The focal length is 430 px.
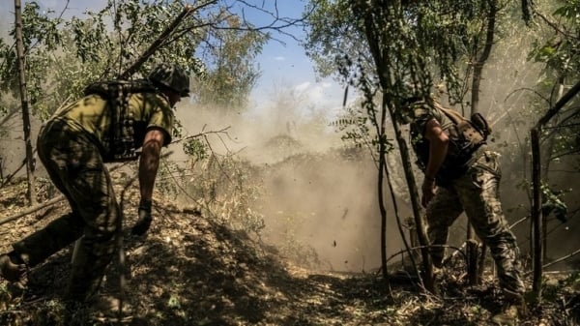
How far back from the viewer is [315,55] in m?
15.8

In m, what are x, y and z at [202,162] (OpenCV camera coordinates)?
(-1.56, -0.02, 7.74)

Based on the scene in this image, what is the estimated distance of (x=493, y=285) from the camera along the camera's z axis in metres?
3.29

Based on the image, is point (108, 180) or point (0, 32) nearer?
point (108, 180)

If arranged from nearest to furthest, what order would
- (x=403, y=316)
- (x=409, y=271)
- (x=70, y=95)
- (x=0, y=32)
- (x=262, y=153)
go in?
(x=403, y=316)
(x=409, y=271)
(x=70, y=95)
(x=0, y=32)
(x=262, y=153)

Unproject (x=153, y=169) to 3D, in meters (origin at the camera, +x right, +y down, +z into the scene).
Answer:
(-0.80, 0.04, 2.53)

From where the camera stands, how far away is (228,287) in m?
3.46

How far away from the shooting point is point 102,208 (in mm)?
2572

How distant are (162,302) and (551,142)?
4393 millimetres

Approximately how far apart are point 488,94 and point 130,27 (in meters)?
11.6

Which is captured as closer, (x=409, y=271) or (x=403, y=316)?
(x=403, y=316)

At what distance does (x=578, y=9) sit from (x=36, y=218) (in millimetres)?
5258

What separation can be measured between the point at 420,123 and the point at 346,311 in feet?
5.00

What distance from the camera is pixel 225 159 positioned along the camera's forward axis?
652 cm

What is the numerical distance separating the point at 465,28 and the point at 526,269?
2281 mm

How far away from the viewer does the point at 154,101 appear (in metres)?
2.78

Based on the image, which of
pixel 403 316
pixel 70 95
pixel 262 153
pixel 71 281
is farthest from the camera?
pixel 262 153

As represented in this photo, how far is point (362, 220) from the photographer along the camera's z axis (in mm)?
15414

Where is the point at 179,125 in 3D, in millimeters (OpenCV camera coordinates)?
(-1372, -467, 5383)

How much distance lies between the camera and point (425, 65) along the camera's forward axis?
8.57 ft

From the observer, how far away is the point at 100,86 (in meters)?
2.80

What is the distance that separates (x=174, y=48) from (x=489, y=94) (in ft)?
36.1

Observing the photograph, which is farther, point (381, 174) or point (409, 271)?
point (409, 271)
